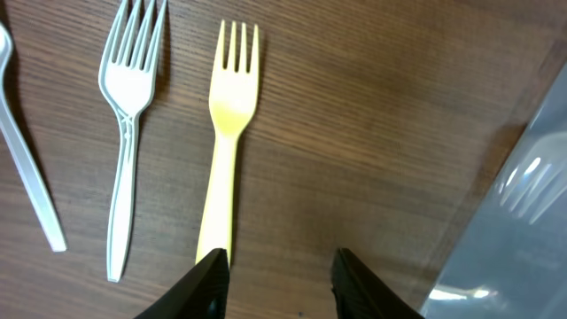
Prompt: Which is more close to camera, point column 375, row 181 or point column 260, row 27? Answer in JSON.
Response: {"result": "point column 260, row 27"}

Prompt: Does point column 398, row 257 lie beyond 4 inches of the camera? Answer in JSON.
Response: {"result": true}

Prompt: Tell me how far into the scene point column 266, row 94 sits, measured from the camera. Use inches. Answer in JSON.
Response: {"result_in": 6.3}

Prompt: How far does point column 303, row 69 lie from the point of view of this shot? Use inches. Answer in JSON.
Response: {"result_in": 6.2}

